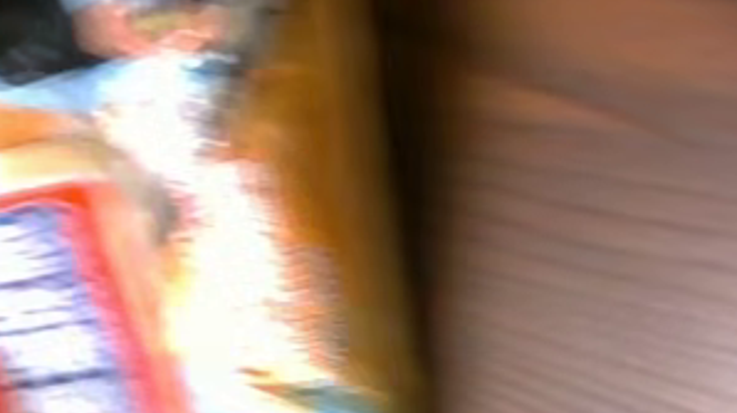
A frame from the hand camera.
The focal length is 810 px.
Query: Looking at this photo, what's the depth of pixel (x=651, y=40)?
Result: 130 mm
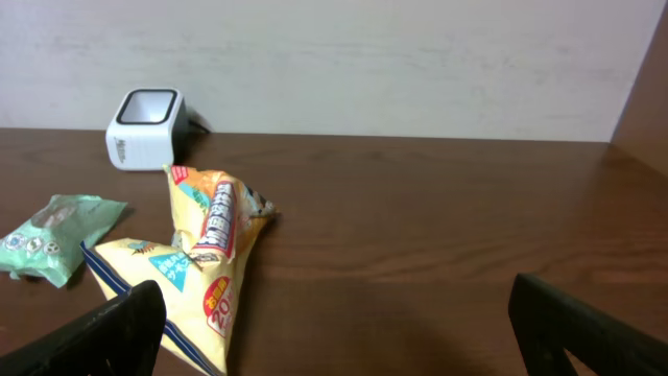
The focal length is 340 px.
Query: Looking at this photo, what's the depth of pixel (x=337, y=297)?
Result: 298 mm
